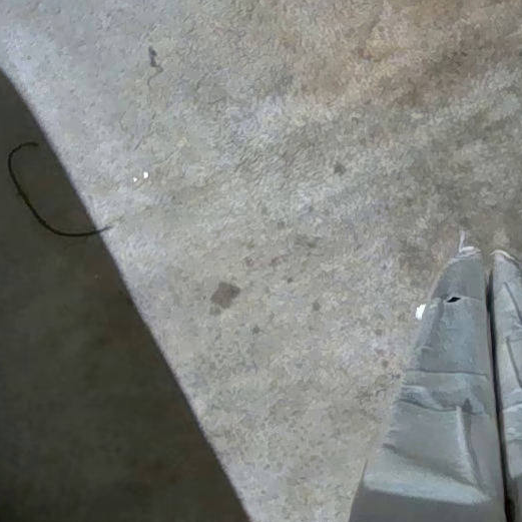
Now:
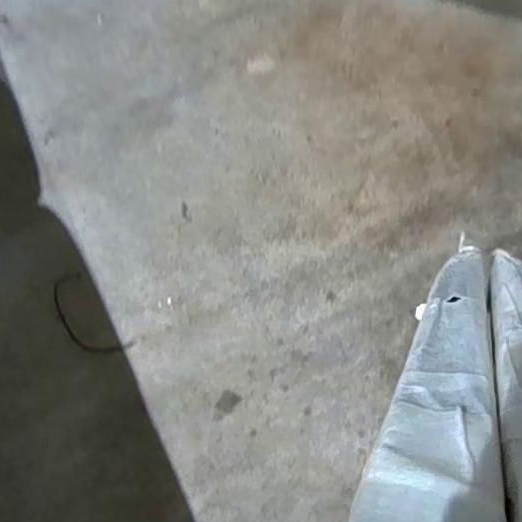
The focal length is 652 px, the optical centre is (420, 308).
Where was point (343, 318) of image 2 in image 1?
[354, 195]
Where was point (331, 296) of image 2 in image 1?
[339, 168]
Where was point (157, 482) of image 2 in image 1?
[155, 382]
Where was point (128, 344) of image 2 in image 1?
[104, 227]
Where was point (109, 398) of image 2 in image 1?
[91, 289]
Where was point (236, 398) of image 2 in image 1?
[234, 290]
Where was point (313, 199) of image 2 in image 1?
[312, 40]
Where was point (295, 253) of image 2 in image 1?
[293, 114]
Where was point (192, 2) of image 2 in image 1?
out of view
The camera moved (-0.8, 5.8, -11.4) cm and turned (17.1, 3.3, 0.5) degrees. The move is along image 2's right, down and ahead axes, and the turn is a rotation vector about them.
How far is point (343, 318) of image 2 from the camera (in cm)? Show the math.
Same point in image 1: (354, 195)
Lens distortion: small
With the camera's turn undone = (354, 195) rotated by (-17.1, -3.3, -0.5) degrees = (316, 392)
Parallax in y = 392 − 318 = 74 px
Pixels from centre = 392 − 308 = 84 px
Depth = (focal length × move down − pixels from centre × move ahead) / parallax = (652 × 5.8 − 84 × (-11.4)) / 74 = (3781.6 − (-957.6)) / 74 = 4739.2 / 74 = 64.0 cm
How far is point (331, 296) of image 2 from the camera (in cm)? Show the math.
Same point in image 1: (339, 168)
Lens distortion: small
With the camera's turn undone = (339, 168) rotated by (-17.1, -3.3, -0.5) degrees = (302, 365)
Parallax in y = 365 − 296 = 69 px
Pixels from centre = 365 − 308 = 57 px
Depth = (focal length × move down − pixels from centre × move ahead) / parallax = (652 × 5.8 − 57 × (-11.4)) / 69 = (3781.6 − (-649.8)) / 69 = 4431.4 / 69 = 64.2 cm
